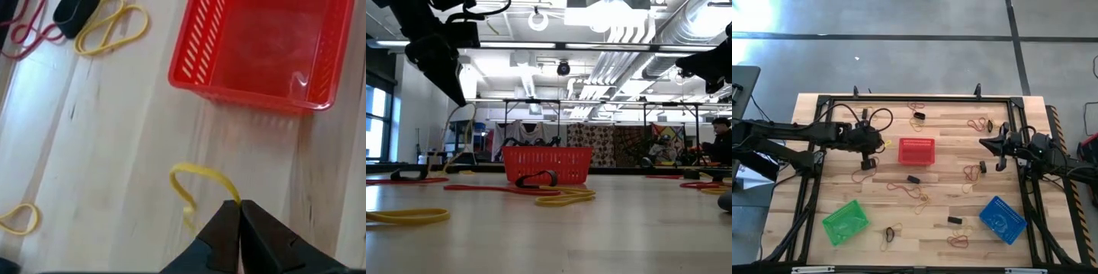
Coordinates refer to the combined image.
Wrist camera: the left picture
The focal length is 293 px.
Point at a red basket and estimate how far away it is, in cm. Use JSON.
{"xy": [262, 49], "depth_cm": 25.4}
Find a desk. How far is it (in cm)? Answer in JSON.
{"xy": [105, 153], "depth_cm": 26.8}
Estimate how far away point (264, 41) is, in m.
0.26
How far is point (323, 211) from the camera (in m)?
0.23
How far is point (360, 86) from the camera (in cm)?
23.6
